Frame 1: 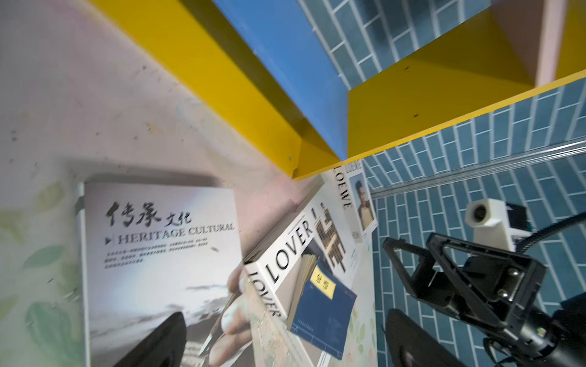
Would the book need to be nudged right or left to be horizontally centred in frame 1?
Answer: right
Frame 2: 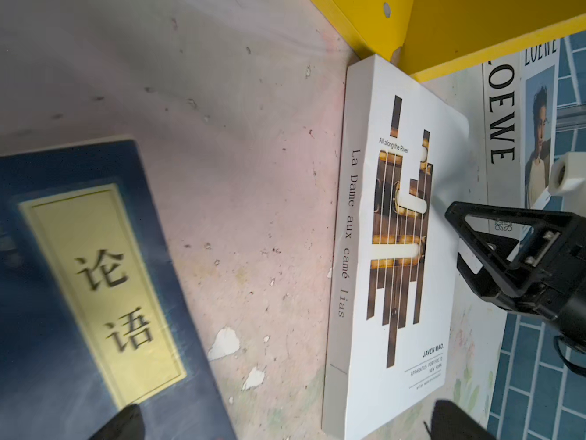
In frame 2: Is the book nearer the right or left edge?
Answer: right
